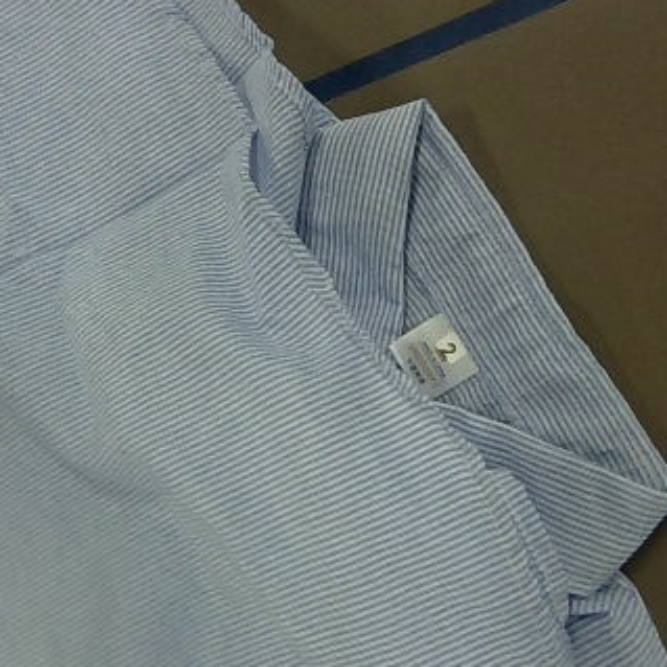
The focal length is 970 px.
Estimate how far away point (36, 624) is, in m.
0.391
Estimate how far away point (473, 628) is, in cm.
28.9
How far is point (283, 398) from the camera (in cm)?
32.2
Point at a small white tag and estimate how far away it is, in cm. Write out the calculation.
Position in the image: (429, 352)
Endpoints: (416, 329), (451, 386)
Apparent span = √((451 − 416)² + (386 − 329)²) = 67 px
True span ≈ 2.3 cm
Depth = focal length × true span ÷ apparent span = 970 × 2.3 ÷ 67 = 33.3 cm
